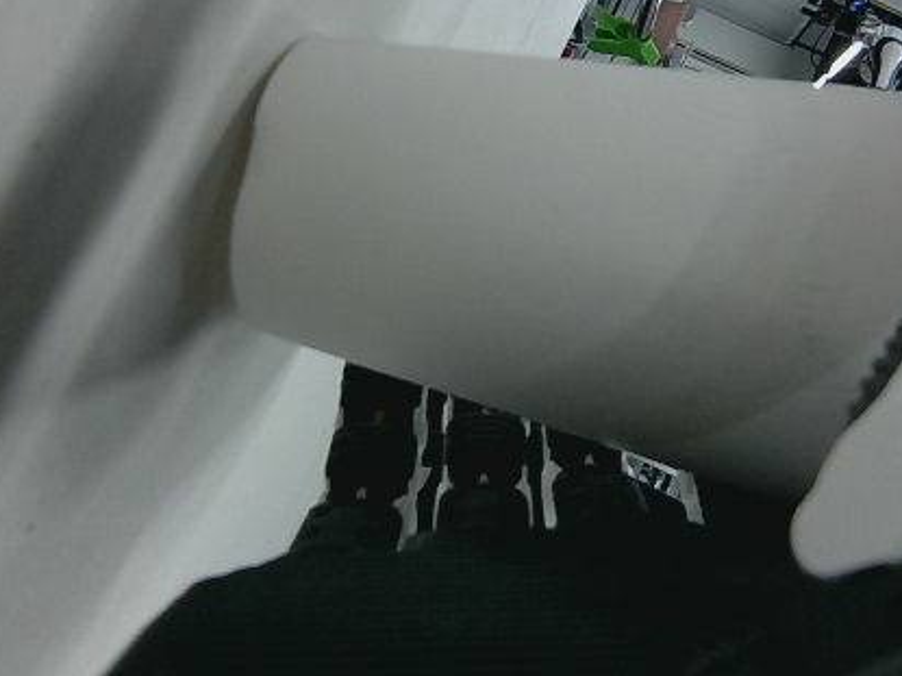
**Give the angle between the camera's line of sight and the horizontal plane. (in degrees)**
5 deg

